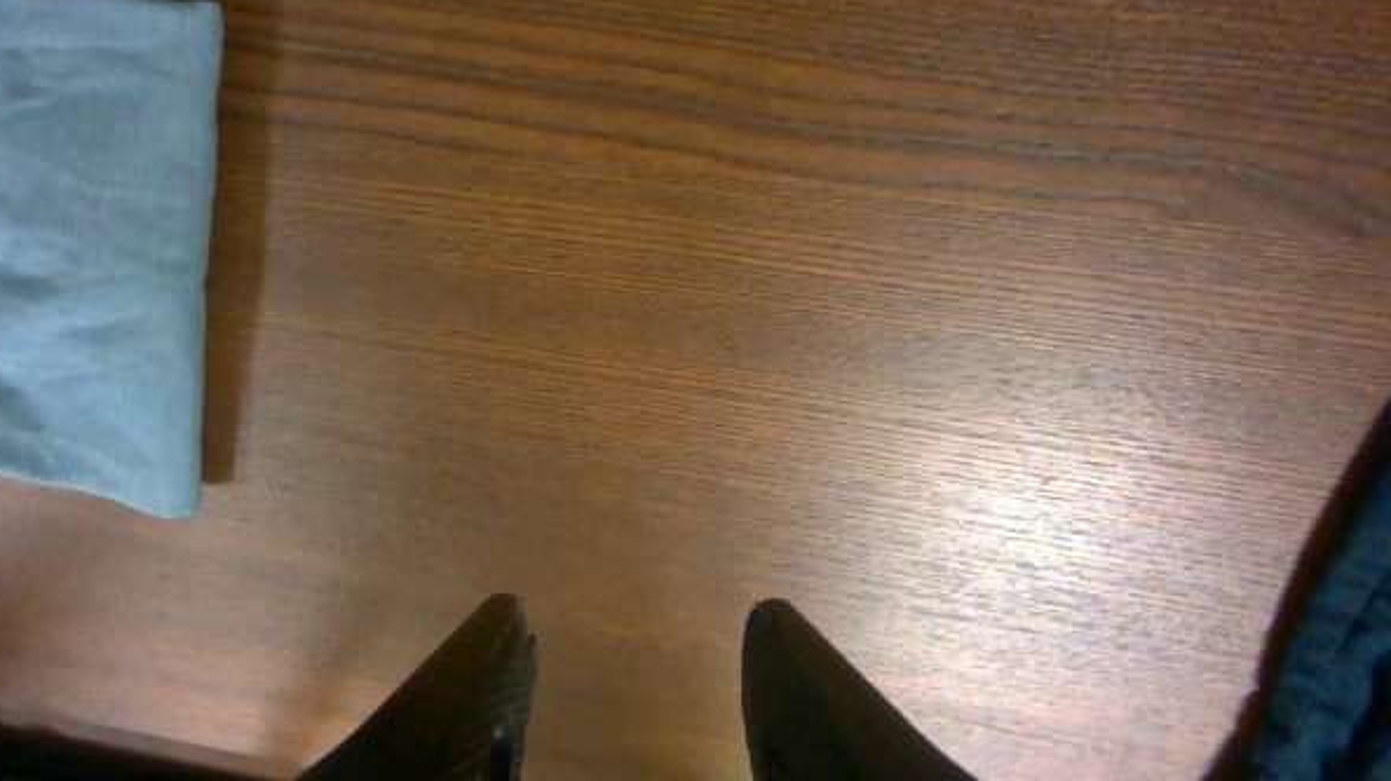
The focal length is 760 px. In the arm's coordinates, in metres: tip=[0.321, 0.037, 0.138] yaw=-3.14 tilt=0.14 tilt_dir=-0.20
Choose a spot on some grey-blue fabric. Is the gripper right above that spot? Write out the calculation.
Grey-blue fabric: at (55, 64)
Where the gripper would land: (706, 283)
Gap right in the picture ≈ -0.204 m
Gap up in the picture ≈ 0.060 m
Picture right, in the arm's axes = (cos(yaw), sin(yaw)) = (cos(-3.14), sin(-3.14)) = (-1.000, -0.002)
Picture up, in the arm's axes = (-sin(yaw), cos(yaw)) = (0.002, -1.000)
Move = gap right × picture right + gap up × picture up = -0.204 × (-1.000, -0.002) + 0.060 × (0.002, -1.000) = (0.204, -0.060) m
New position = tip + move = (0.321, 0.037) + (0.204, -0.060) = (0.525, -0.023) m
Length of the move = √(0.204² + (-0.060)²) = 0.213 m
Lined up (within 0.02 m)? 0.213 ≥ 0.02, so no
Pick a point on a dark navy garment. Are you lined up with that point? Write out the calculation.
Dark navy garment: at (1326, 732)
Where the gripper would land: (706, 283)
Gap right in the picture ≈ 0.205 m
Gap up in the picture ≈ -0.135 m
Picture right, in the arm's axes = (cos(yaw), sin(yaw)) = (cos(-3.14), sin(-3.14)) = (-1.000, -0.002)
Picture up, in the arm's axes = (-sin(yaw), cos(yaw)) = (0.002, -1.000)
Move = gap right × picture right + gap up × picture up = 0.205 × (-1.000, -0.002) + (-0.135) × (0.002, -1.000) = (-0.205, 0.135) m
New position = tip + move = (0.321, 0.037) + (-0.205, 0.135) = (0.116, 0.172) m
Length of the move = √((-0.205)² + 0.135²) = 0.245 m
Lined up (within 0.02 m)? 0.245 ≥ 0.02, so no
